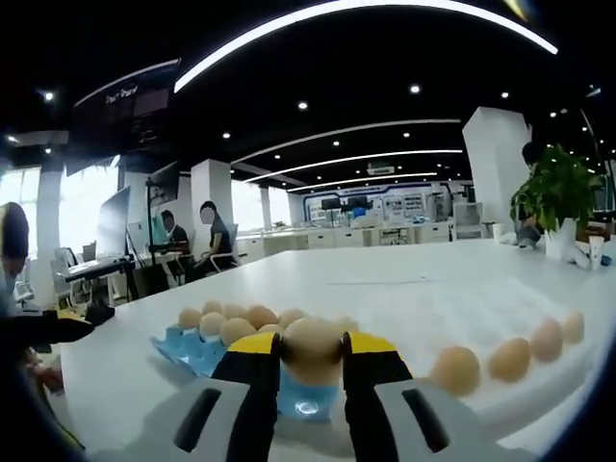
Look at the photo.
Question: What's the z-distance of the egg tray at (189, 352) from the camera? [centimeters] Round it.
Answer: 18 centimeters.

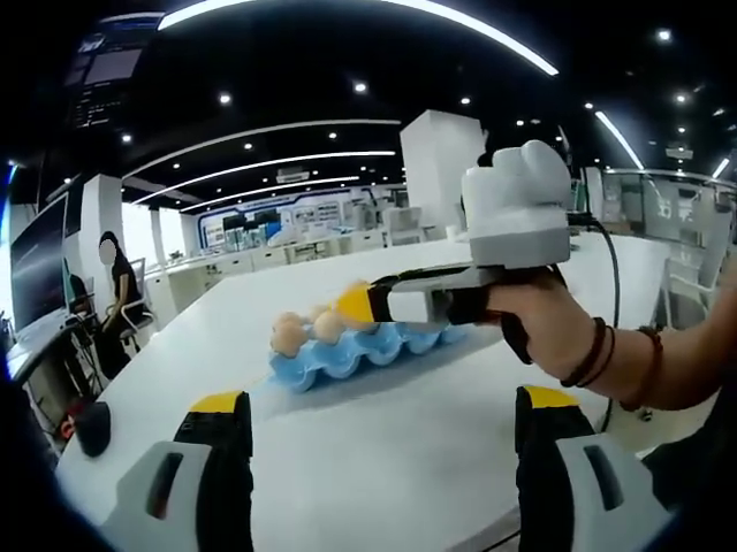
Question: What's the z-distance of the eggs at (288, 334) from the camera? [centimeters] Round it.
Answer: 26 centimeters.

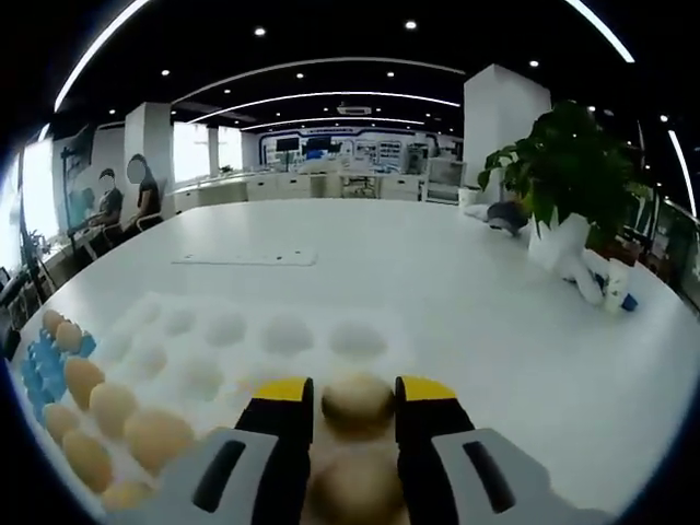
Question: What's the z-distance of pixel (356, 186) from the camera? [centimeters] Round it.
Answer: 590 centimeters.

